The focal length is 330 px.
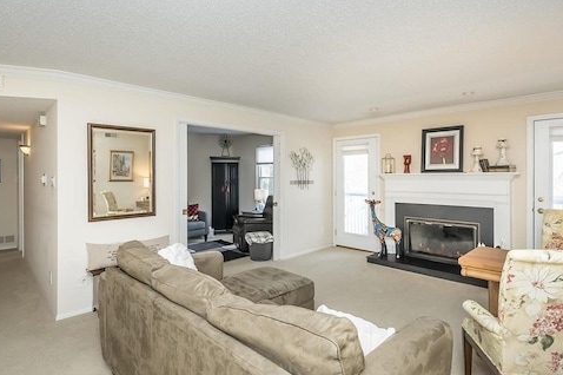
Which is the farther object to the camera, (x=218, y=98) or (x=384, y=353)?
(x=218, y=98)

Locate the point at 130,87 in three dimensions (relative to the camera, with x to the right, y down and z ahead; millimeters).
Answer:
(-1674, -1114, 3659)

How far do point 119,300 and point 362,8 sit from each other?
2.33m

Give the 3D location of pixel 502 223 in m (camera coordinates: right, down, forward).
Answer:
(2.95, 0.47, 4.34)

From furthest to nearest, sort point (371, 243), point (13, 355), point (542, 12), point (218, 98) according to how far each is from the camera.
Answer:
point (371, 243)
point (218, 98)
point (13, 355)
point (542, 12)

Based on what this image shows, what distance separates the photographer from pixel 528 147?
4.10 m

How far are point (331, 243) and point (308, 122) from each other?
2367 millimetres

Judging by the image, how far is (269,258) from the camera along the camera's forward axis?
5451mm

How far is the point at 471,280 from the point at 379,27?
11.5ft

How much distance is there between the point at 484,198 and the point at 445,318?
82.3 inches

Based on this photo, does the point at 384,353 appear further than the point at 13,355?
No

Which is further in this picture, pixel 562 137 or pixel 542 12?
pixel 562 137

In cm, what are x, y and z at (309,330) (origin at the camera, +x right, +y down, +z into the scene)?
(10, 48, 114)

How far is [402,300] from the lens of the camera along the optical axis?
3.68 m

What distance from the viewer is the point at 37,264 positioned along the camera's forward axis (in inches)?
171

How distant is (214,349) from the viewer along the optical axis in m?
1.29

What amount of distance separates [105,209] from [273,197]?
2650 millimetres

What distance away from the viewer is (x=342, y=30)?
7.30 feet

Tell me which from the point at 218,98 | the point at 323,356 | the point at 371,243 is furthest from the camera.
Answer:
the point at 371,243

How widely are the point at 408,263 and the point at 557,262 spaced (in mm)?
3501

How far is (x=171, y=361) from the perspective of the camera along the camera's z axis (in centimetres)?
156

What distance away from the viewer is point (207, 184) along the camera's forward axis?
827 cm

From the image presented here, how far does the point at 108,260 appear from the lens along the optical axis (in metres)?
3.46
